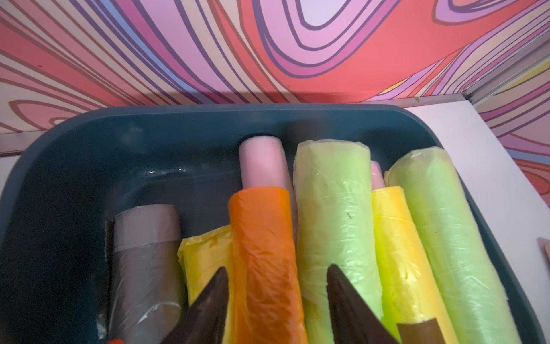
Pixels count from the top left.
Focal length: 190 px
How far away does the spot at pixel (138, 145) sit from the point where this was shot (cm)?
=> 16.1 centimetres.
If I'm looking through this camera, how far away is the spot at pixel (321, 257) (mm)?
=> 125 millimetres.
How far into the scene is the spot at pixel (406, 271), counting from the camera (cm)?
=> 13.1 centimetres.
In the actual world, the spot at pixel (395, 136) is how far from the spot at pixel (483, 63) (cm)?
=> 30.9 centimetres.
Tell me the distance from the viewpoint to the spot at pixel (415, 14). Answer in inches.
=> 9.0 inches.
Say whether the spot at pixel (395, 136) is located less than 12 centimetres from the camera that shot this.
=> No.
